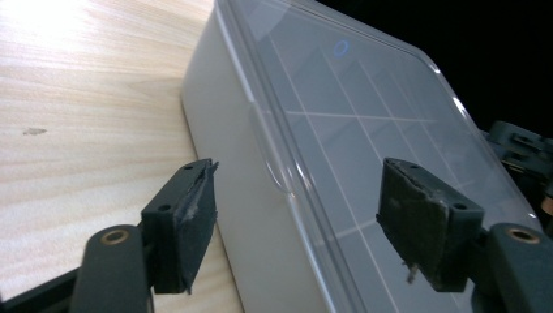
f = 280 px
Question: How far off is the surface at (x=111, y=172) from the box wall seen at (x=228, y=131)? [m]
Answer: That's roughly 0.070 m.

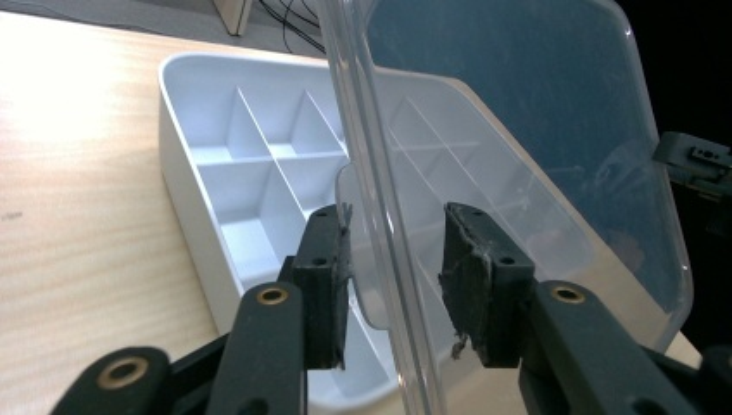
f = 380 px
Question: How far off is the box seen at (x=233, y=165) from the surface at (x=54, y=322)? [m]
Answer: That's roughly 0.124 m.

